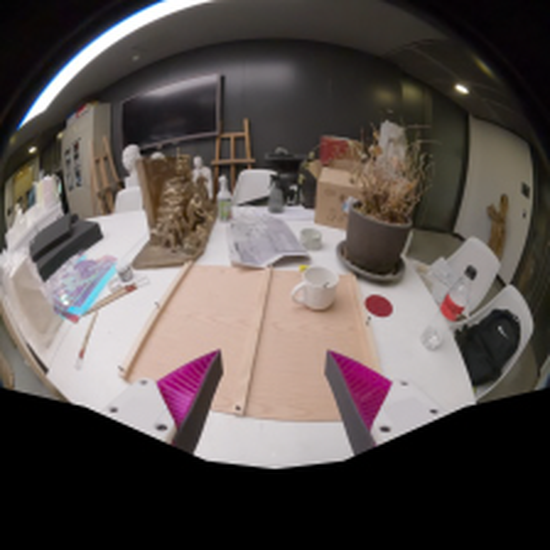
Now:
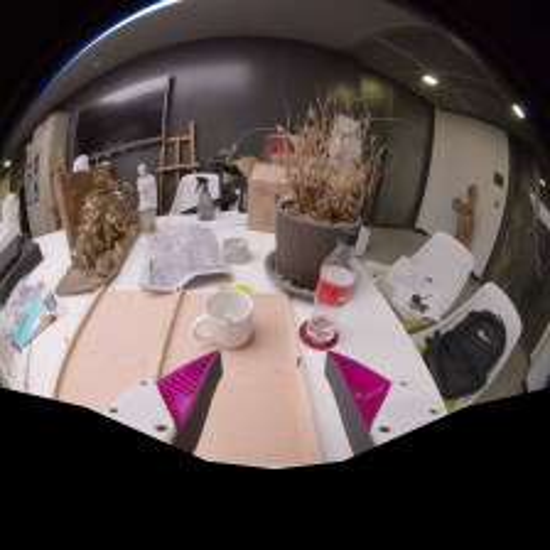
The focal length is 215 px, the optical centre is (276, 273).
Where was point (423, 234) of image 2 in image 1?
[460, 239]
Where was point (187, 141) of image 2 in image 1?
[242, 137]
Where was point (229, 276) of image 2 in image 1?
[309, 259]
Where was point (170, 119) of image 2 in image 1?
[224, 115]
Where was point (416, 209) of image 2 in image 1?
[455, 214]
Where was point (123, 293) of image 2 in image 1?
[213, 267]
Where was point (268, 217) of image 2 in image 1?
[334, 214]
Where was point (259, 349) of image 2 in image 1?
[337, 313]
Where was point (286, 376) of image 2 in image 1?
[358, 332]
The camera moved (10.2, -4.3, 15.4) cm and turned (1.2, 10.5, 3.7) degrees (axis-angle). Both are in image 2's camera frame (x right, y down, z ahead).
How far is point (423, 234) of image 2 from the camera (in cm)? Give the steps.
In image 1: (460, 239)
Lens distortion: too large to triangulate
Depth ≈ 341.4 cm
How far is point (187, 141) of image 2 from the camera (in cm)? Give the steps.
In image 1: (242, 137)
Lens distortion: too large to triangulate
Depth ≈ 191.3 cm
